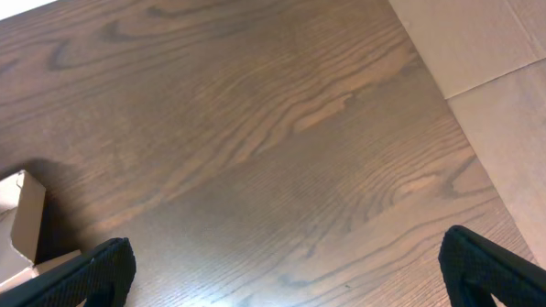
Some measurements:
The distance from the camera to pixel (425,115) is 52.1 cm.
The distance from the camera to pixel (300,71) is 49.7 cm.
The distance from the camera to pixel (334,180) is 48.2 cm.
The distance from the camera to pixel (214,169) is 45.7 cm.
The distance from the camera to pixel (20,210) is 35.6 cm.
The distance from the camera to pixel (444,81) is 53.7 cm.
